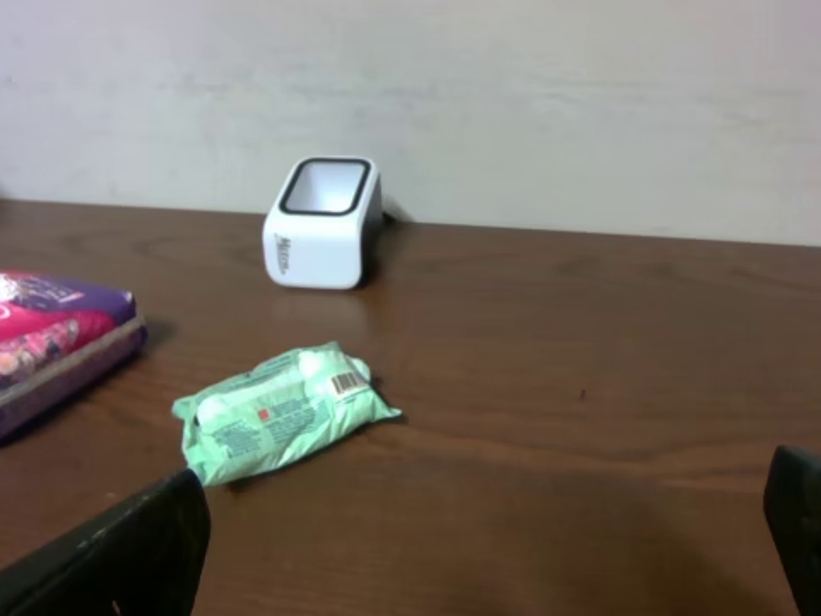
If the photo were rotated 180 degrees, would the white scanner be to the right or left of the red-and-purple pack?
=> Left.
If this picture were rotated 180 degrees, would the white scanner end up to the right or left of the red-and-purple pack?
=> Left.
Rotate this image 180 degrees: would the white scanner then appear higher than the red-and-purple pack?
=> No.
